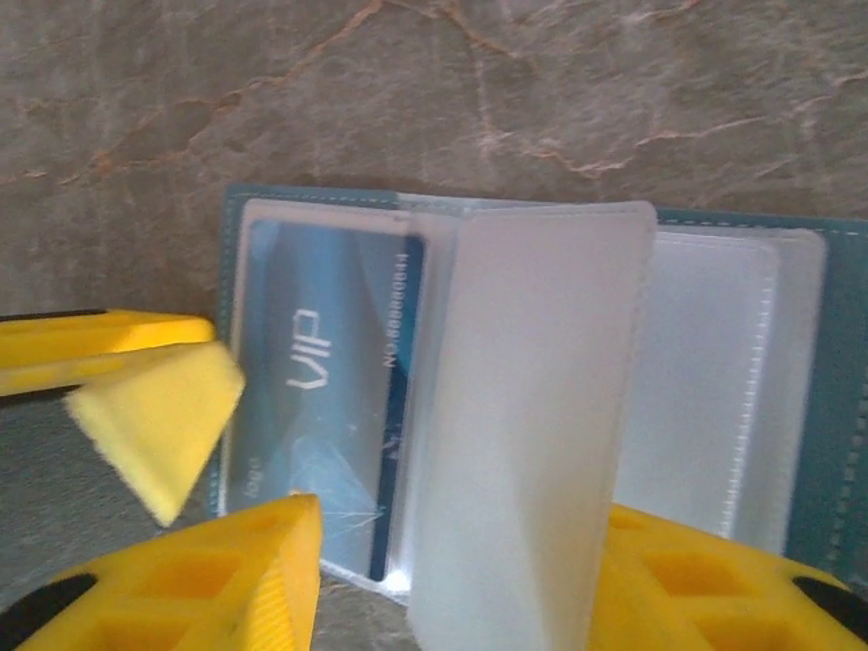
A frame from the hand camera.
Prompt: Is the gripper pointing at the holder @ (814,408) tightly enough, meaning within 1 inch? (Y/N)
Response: N

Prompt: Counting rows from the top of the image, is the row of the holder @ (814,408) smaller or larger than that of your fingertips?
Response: smaller

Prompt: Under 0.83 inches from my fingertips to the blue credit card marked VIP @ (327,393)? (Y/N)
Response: N

